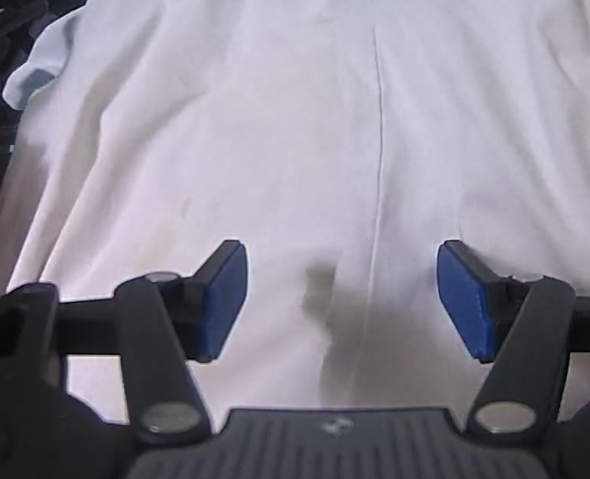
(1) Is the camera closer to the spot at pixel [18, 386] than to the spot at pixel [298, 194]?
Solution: Yes
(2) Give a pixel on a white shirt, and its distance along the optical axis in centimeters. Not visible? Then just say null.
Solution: [354, 72], 23.0 cm
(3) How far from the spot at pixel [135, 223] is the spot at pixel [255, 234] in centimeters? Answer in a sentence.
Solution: The distance from the spot at pixel [255, 234] to the spot at pixel [135, 223] is 8.9 cm.
